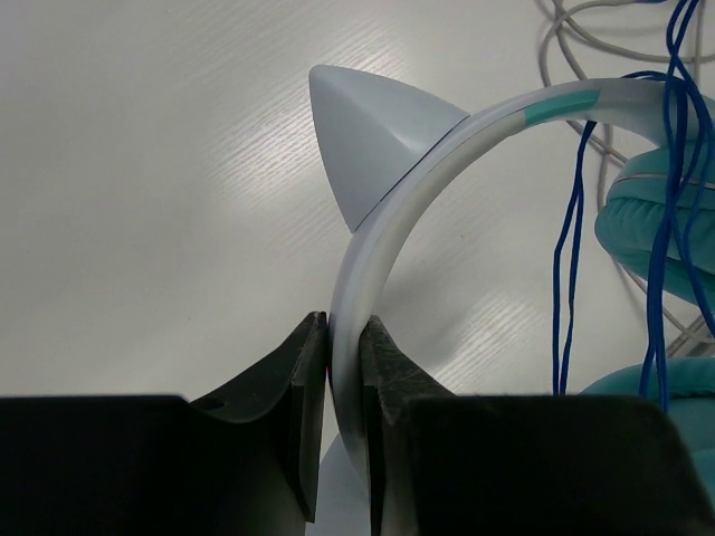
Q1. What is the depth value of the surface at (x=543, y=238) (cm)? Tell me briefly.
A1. It's roughly 33.8 cm from the lens.

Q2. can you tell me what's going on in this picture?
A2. a gripper has its jaws around the band of some cat-ear headphones above a pale surface, with strings and a cable off to the right.

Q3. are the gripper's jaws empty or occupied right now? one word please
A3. occupied

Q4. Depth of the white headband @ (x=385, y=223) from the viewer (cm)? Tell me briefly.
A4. Depth: 12.0 cm.

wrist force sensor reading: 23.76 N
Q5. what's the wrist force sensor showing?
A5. the wrist force sensor reads 23.76 N.

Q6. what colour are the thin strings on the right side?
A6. dark blue

